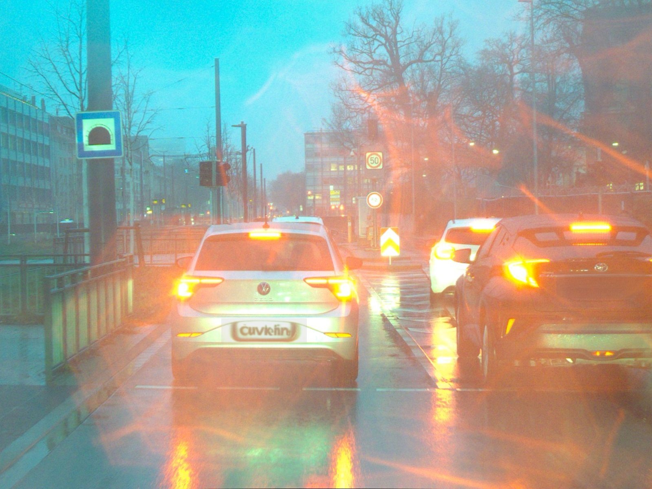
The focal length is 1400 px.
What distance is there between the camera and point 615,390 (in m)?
11.3

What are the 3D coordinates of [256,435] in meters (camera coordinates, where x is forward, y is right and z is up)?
(11.95, -0.60, -1.63)

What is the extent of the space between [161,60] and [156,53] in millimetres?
127

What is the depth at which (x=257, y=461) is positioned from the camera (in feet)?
39.2

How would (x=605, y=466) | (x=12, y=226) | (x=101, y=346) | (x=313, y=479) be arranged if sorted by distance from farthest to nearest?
(x=12, y=226)
(x=101, y=346)
(x=313, y=479)
(x=605, y=466)

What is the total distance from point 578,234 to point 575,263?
25cm

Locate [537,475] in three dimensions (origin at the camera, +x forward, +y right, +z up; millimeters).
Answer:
(11295, 1704, -1853)

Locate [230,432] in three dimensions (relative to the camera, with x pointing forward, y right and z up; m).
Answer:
(11.94, -0.82, -1.60)

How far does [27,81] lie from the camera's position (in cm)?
1761

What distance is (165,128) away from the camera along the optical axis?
1787 centimetres

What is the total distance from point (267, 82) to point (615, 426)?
324 inches

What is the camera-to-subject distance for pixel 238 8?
58.5 feet

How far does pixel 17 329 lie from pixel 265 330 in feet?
22.0

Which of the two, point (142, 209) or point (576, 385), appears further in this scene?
point (142, 209)

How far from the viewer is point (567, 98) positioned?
37.2 feet

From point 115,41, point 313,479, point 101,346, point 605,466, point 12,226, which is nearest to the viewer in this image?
point 605,466

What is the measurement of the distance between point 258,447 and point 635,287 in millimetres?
3429

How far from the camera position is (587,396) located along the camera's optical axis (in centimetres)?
1134

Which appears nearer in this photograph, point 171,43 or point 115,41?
point 171,43

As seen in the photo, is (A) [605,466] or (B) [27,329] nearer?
(A) [605,466]

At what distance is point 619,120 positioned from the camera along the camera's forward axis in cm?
1127

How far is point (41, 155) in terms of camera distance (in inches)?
697

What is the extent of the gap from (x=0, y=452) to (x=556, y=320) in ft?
15.6
